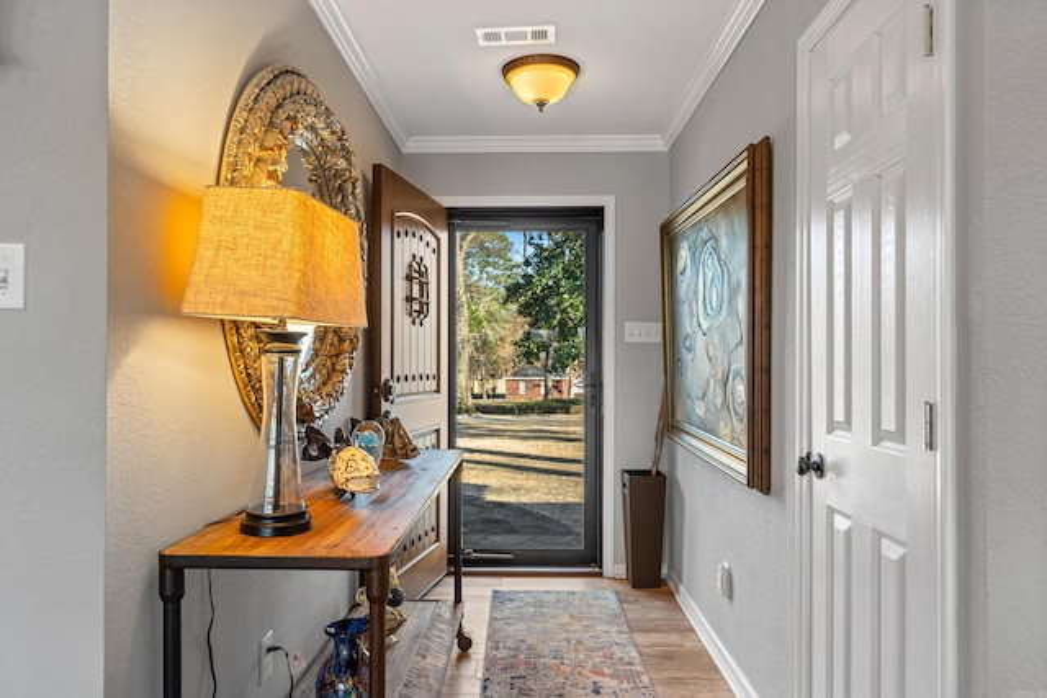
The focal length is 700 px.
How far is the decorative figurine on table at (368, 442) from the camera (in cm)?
220.3
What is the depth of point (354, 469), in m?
1.884
